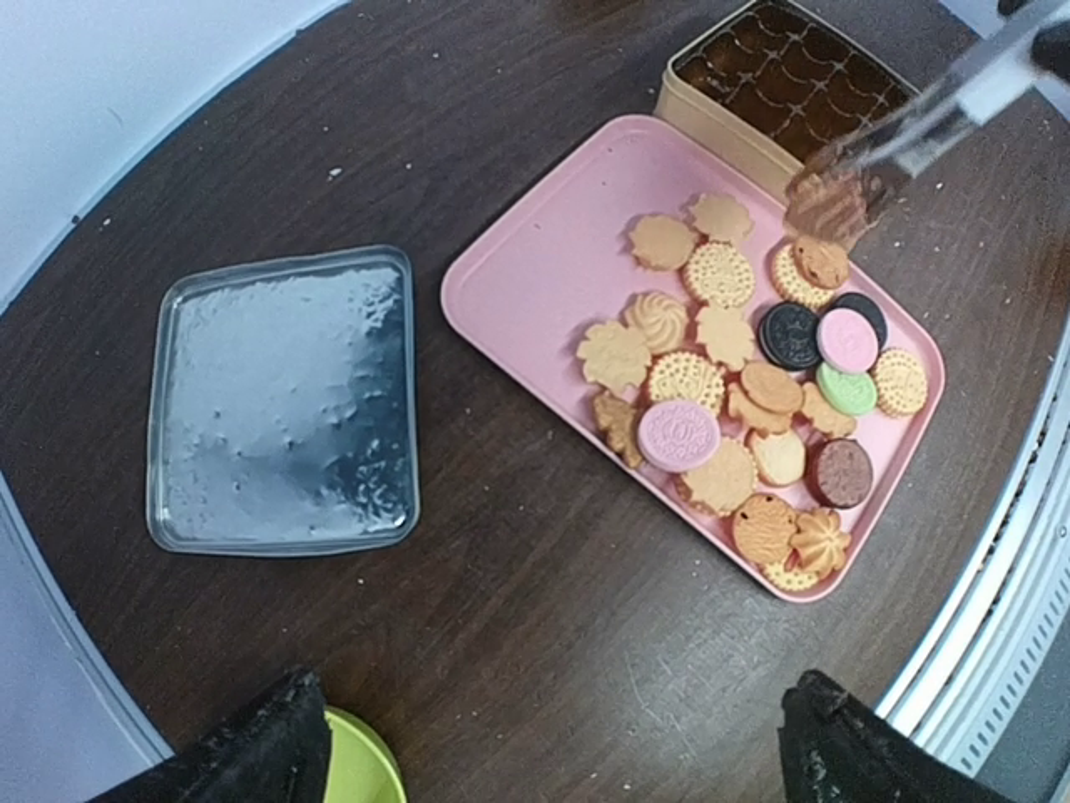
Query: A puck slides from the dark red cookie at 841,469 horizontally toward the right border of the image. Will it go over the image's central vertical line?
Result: No
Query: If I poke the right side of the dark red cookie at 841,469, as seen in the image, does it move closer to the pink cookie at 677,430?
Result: Yes
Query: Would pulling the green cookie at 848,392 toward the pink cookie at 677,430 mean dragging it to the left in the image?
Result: Yes
